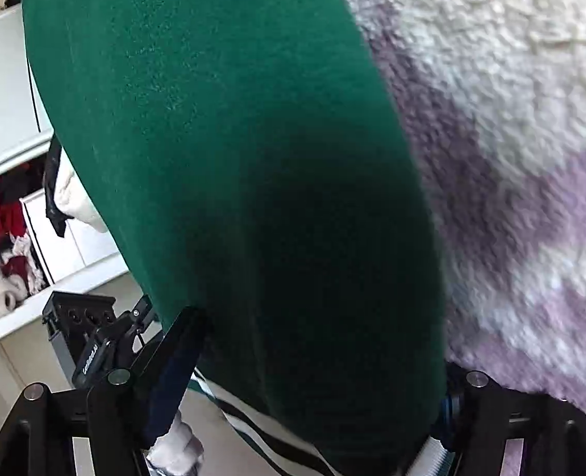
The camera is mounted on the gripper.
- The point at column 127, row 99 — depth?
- 3.5 in.
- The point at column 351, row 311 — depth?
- 3.0 in.
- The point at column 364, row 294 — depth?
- 2.9 in.
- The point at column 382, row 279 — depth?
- 2.8 in.
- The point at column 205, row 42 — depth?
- 2.5 in.
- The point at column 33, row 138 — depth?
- 39.5 in.
